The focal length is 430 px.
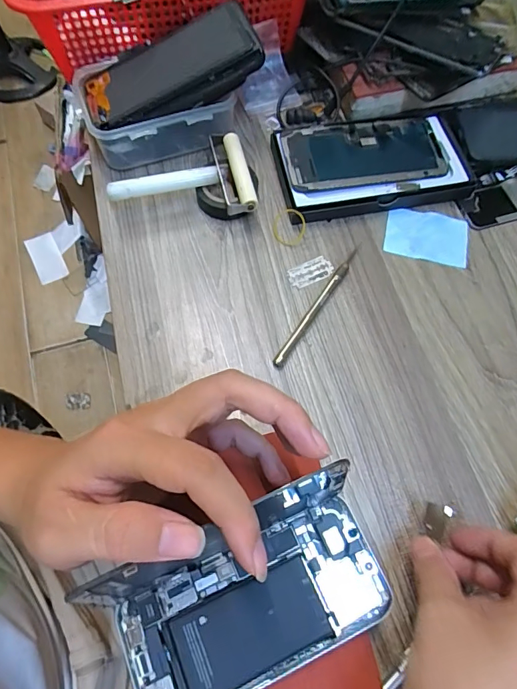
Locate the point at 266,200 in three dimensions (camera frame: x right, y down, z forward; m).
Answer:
(0.008, -0.135, 0.403)

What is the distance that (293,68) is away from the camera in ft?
1.514

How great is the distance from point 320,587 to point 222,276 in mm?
246

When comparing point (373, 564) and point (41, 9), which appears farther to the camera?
point (41, 9)

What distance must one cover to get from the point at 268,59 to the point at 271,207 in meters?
0.169

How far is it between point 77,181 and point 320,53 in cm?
69.2

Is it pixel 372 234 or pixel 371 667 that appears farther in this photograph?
pixel 372 234

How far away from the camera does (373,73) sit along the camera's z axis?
42.1 centimetres

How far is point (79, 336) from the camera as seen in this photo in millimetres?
1134

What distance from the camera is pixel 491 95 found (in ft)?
1.508

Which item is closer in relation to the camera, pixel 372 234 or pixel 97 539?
pixel 97 539

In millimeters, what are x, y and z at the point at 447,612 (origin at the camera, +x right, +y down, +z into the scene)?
(90, 128, 206)

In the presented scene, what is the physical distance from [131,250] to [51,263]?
3.141 ft

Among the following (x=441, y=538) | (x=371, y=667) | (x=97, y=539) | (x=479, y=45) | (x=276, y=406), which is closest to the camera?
(x=97, y=539)

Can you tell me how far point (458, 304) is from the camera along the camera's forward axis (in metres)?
0.370

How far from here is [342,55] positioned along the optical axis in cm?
42.3

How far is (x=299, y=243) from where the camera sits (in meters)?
0.388

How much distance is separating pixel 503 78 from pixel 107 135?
0.401 m

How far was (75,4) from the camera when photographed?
36.8 cm

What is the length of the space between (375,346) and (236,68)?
260 millimetres

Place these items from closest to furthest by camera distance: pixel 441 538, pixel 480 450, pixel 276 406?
pixel 276 406 → pixel 441 538 → pixel 480 450

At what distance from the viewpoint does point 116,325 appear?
13.99 inches

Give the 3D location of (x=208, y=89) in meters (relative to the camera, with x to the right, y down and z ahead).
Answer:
(-0.043, -0.219, 0.370)
